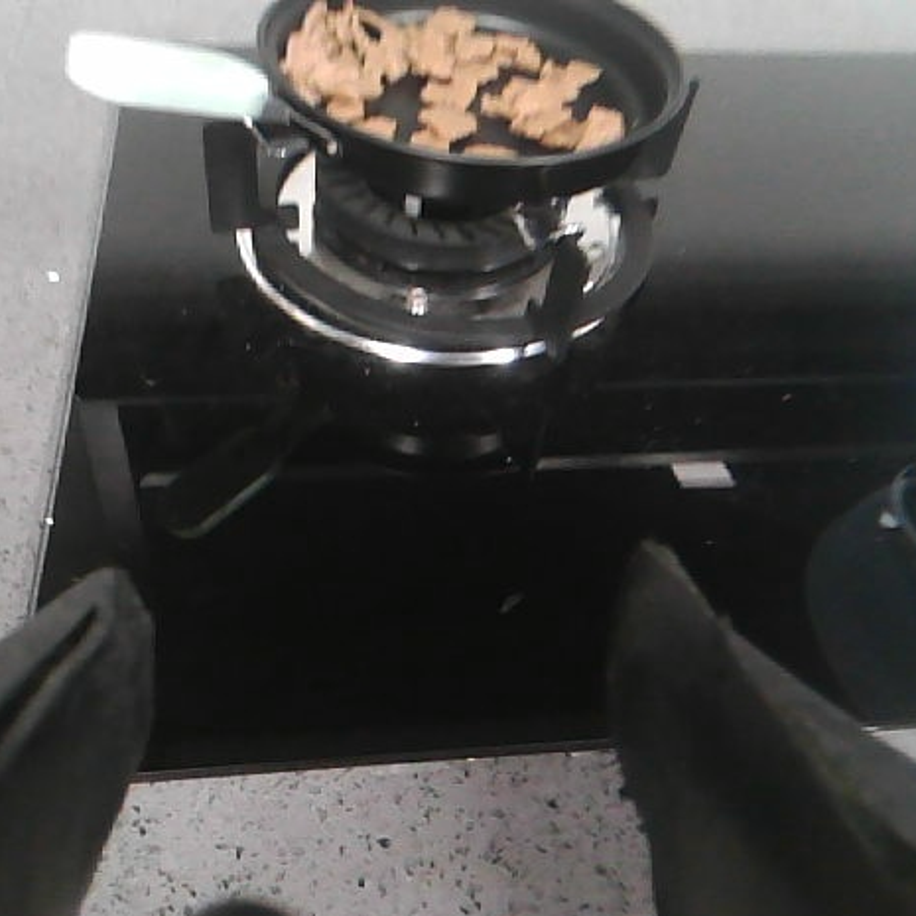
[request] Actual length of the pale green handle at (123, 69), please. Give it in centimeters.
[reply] Roughly 6.1cm.
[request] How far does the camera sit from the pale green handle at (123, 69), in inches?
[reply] Roughly 11.2in.
